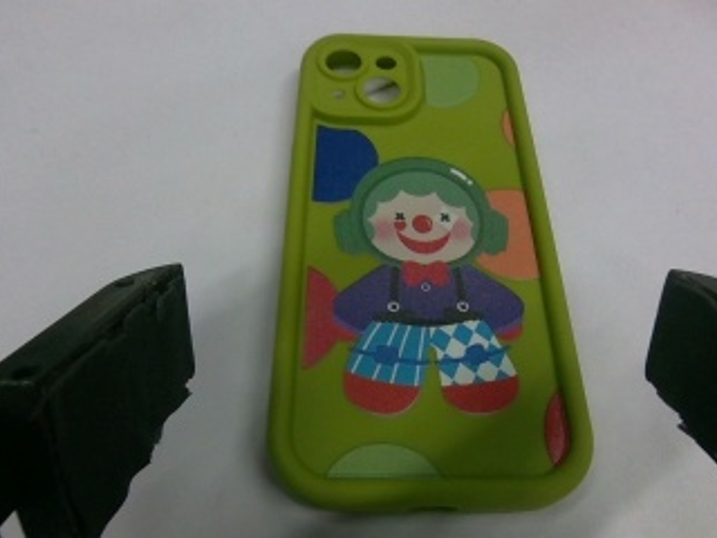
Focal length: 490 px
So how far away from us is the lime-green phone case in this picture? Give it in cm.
Looks like 11.4 cm.

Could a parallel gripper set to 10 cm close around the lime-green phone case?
yes

